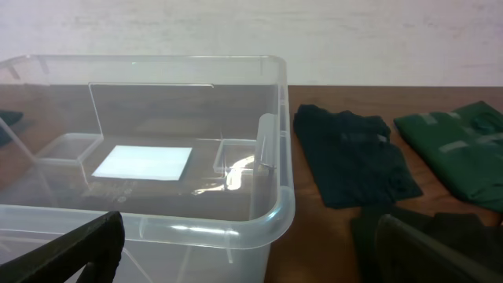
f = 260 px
Q1. How far to go forward till I'm level with the dark navy garment at (349, 153)? Round it.
A1. 23 centimetres

Q2. If the gripper moves 10 centimetres in the direction it points, is it still short of the green garment at (460, 149), or not? Reply YES or NO.
A2. YES

Q3. If I wanted my jaws lined up with the dark navy garment at (349, 153), how far would I slide sideways? Round it.
A3. right 13 centimetres

Q4. From the wrist camera view, is the green garment at (460, 149) on the gripper's left side? Reply YES or NO.
A4. NO

